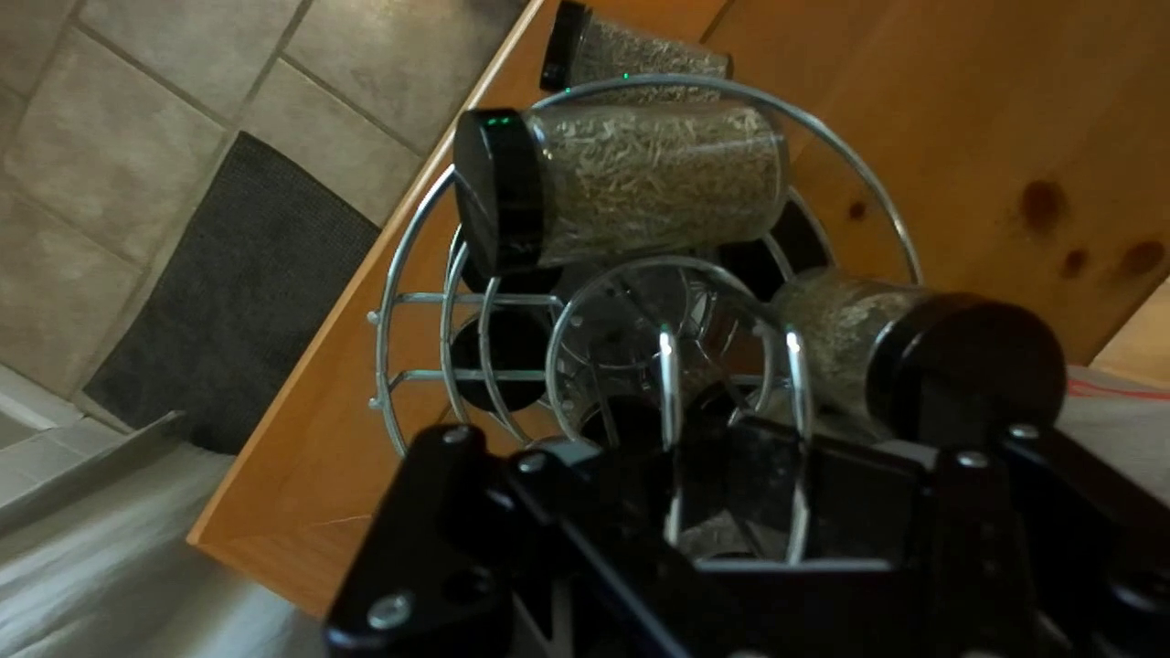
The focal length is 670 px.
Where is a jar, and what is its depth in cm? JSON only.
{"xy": [599, 181], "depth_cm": 18.0}
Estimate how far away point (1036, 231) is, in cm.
38.8
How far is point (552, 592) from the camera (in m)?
0.104
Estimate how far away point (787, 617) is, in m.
0.074
